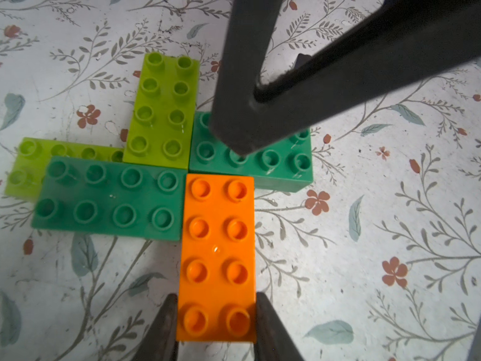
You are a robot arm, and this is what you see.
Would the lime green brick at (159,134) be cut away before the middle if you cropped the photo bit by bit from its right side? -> no
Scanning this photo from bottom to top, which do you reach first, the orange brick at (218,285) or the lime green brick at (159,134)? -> the orange brick
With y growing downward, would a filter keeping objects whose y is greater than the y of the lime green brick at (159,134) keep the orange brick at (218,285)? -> yes
